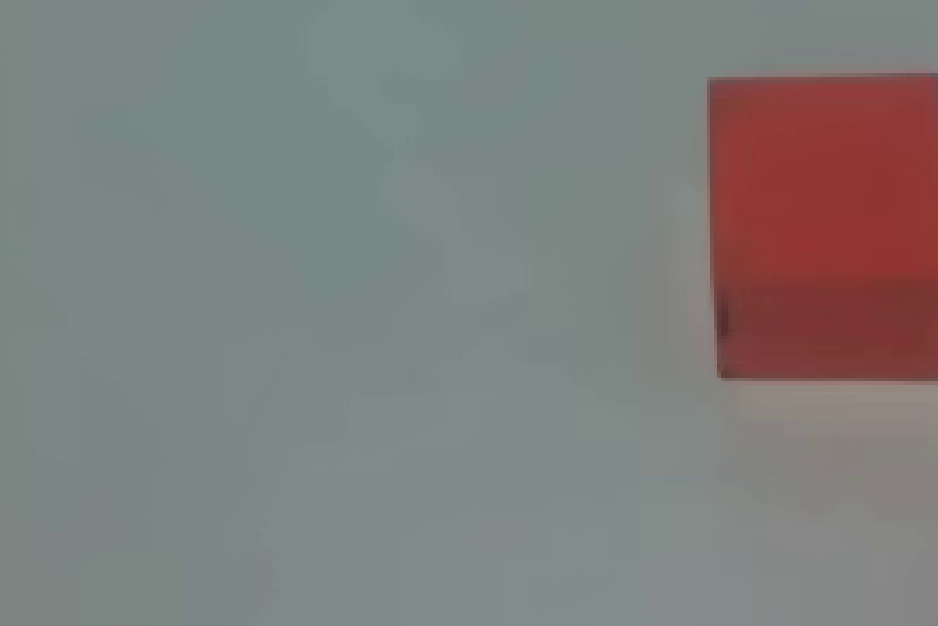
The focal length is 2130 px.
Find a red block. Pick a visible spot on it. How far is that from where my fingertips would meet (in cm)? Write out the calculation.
Where the fingertips would meet: at (355, 582), depth ≈ 12.0 cm
Red block: at (831, 169), depth ≈ 35.9 cm
Forward = object depth - fingertip depth = 35.9 - 12.0 = 23.9 cm
Right of the fingertips ≈ 8.5 cm
Down from the fingertips ≈ -1.0 cm
Distance = √(forward² + right² + down²) = √(23.9² + 8.5² + (-1.0)²) = 25.4 cm
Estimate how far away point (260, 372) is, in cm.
39.1
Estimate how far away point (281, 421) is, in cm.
38.4
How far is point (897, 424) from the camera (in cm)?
36.6
